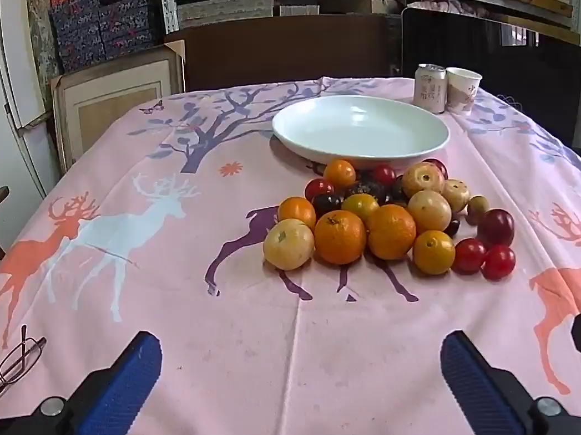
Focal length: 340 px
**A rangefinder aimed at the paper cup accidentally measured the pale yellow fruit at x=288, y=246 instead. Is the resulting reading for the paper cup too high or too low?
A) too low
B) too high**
A

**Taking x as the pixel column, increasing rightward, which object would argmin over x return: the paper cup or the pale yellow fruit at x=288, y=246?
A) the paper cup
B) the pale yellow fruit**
B

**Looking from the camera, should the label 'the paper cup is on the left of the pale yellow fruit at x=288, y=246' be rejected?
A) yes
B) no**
A

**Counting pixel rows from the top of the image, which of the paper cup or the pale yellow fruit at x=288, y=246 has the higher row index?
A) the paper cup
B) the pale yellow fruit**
B

